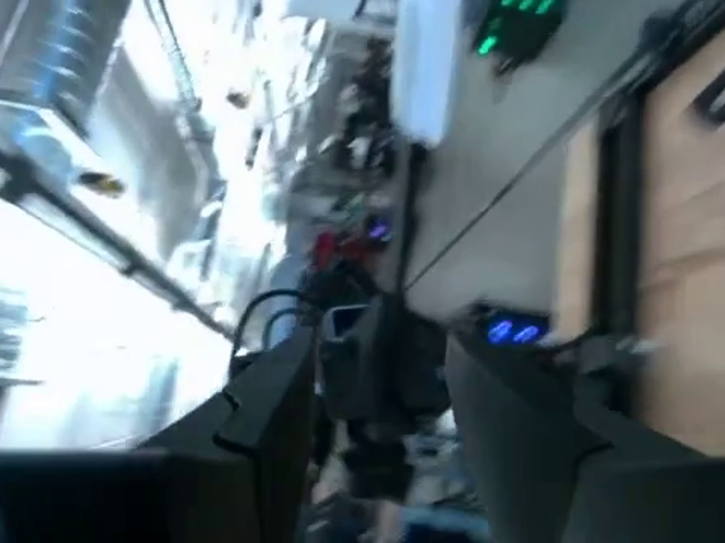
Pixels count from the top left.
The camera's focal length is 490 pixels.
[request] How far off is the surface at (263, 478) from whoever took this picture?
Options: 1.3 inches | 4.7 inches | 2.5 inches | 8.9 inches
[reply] 2.5 inches
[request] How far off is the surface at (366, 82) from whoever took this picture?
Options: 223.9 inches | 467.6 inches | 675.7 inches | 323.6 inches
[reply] 223.9 inches
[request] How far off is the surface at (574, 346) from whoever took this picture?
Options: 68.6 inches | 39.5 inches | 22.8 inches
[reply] 22.8 inches
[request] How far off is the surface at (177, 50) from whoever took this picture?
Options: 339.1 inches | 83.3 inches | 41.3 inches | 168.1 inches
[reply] 168.1 inches
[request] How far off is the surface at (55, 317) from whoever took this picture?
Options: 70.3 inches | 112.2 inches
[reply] 112.2 inches
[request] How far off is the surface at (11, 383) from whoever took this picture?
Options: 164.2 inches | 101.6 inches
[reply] 101.6 inches
